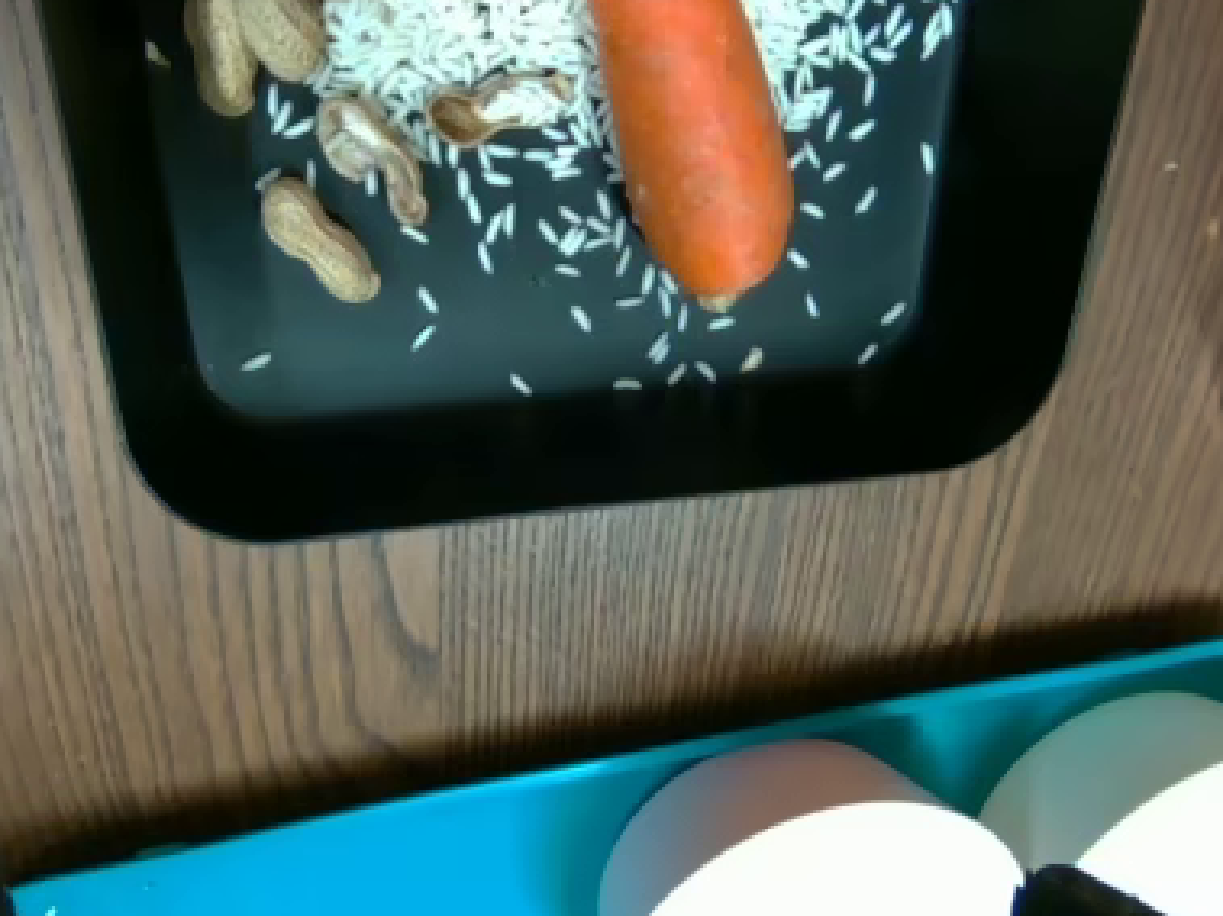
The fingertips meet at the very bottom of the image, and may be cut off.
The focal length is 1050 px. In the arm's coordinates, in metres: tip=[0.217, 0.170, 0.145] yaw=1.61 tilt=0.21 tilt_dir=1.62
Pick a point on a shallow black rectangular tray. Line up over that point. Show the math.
Shallow black rectangular tray: pixel (369, 440)
Spot straight below the gripper: (363, 392)
Gap right in the image ~ 0.001 m
Gap up in the image ~ -0.010 m
Image right, in the arm's axes = (cos(yaw), sin(yaw)) = (cos(1.61), sin(1.61)) = (-0.039, 0.999)
Image up, in the arm's axes = (-sin(yaw), cos(yaw)) = (-0.999, -0.039)
Move = gap right * image right + gap up * image up = 0.001 * (-0.039, 0.999) + (-0.010) * (-0.999, -0.039) = (0.010, 0.001) m
Goal = tip + move = (0.217, 0.170) + (0.010, 0.001) = (0.227, 0.171) m
Distance to move = sqrt(0.010**2 + 0.001**2) = 0.010 m
Lined up before the move (within 0.02 m)? 0.010 < 0.02, so yes
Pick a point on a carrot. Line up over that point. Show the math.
Carrot: pixel (692, 101)
Spot straight below the gripper: (363, 392)
Gap right in the image ~ 0.059 m
Gap up in the image ~ 0.060 m
Image right, in the arm's axes = (cos(yaw), sin(yaw)) = (cos(1.61), sin(1.61)) = (-0.039, 0.999)
Image up, in the arm's axes = (-sin(yaw), cos(yaw)) = (-0.999, -0.039)
Move = gap right * image right + gap up * image up = 0.059 * (-0.039, 0.999) + 0.060 * (-0.999, -0.039) = (-0.062, 0.057) m
Goal = tip + move = (0.217, 0.170) + (-0.062, 0.057) = (0.155, 0.227) m
Distance to move = sqrt((-0.062)**2 + 0.057**2) = 0.084 m
Lined up before the move (within 0.02 m)? 0.084 >= 0.02, so no
